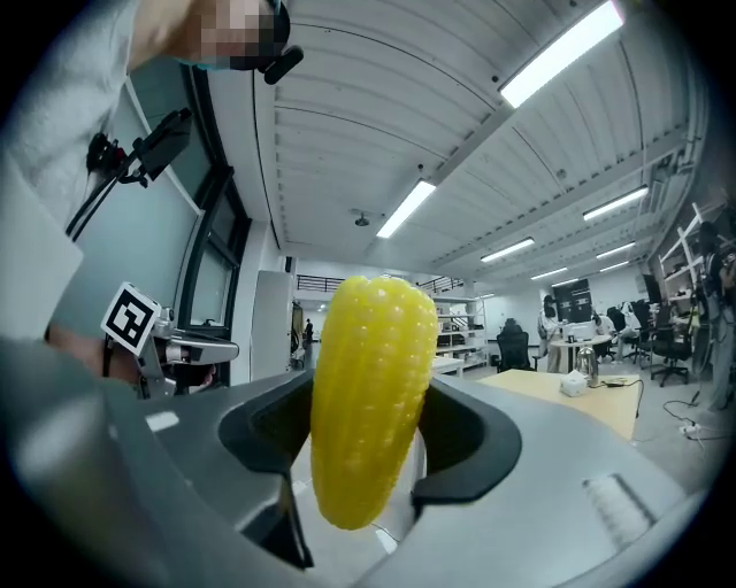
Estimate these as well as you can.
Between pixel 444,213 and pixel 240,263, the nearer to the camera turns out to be pixel 240,263.
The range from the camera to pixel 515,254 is 12 feet.
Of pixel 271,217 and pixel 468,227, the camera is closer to pixel 271,217.
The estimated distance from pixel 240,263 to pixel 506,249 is 14 feet.
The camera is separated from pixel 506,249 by 9 feet.
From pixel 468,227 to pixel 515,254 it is 7 feet.
